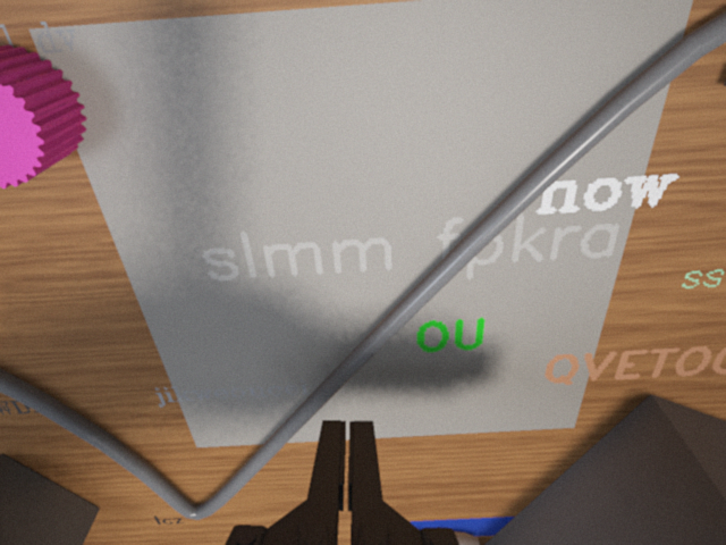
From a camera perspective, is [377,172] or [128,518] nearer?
[377,172]

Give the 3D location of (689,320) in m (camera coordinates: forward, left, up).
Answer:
(0.151, -0.106, -0.016)

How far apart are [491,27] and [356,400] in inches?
4.88

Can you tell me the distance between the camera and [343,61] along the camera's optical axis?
10.8cm

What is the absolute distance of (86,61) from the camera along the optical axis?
10.7 cm

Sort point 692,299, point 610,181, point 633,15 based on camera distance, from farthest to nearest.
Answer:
1. point 692,299
2. point 610,181
3. point 633,15

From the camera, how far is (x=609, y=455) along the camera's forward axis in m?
0.17

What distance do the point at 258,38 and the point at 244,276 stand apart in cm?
6.5

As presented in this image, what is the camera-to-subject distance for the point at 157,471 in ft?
0.61

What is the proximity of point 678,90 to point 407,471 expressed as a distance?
16.0 centimetres

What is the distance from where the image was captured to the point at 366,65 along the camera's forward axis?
0.11m

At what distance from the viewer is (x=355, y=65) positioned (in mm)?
108

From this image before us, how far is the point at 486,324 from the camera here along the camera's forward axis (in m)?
0.15

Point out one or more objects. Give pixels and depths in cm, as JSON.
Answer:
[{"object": "gear", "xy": [34, 116], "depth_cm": 9.5}]

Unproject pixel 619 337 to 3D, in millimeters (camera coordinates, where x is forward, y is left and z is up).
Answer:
(154, -85, -22)

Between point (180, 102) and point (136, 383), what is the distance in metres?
0.10

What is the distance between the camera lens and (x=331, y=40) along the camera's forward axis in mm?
105

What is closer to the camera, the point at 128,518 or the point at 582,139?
the point at 582,139
